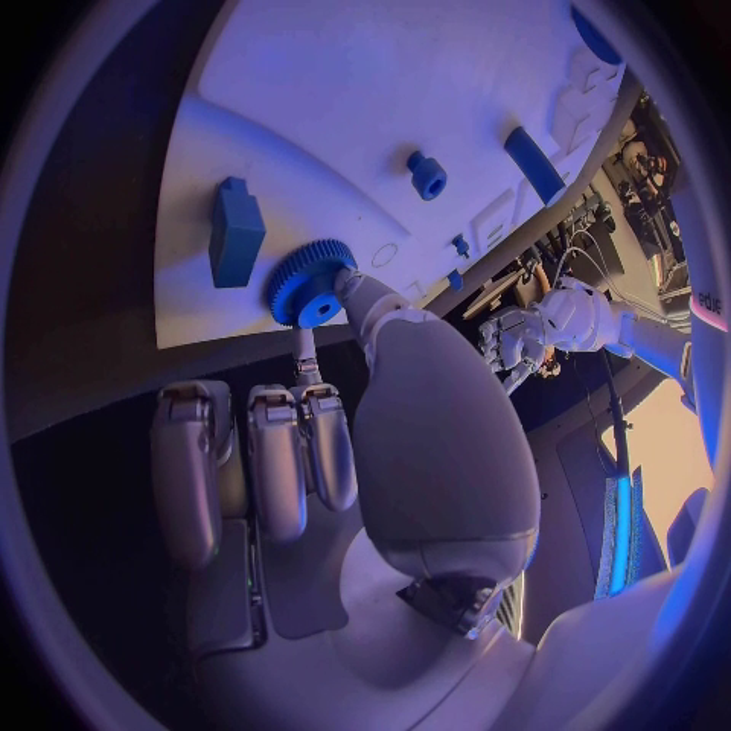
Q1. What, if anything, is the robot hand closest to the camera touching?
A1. It is gripping a blue toothed gear between its thumb and a finger.

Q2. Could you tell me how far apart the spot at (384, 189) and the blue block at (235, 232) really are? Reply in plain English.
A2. Estimated: 63 millimetres.

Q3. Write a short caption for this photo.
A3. Robot hand handling a blue gear

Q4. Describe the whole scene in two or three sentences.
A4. A grey robotic hand holds a blue gear at the edge of a white surface, where several other blue parts of different shapes are set out. Another, pale robotic hand is visible to the right, with cables and equipment in the background. The view is a round fisheye image with a purplish-blue tint.

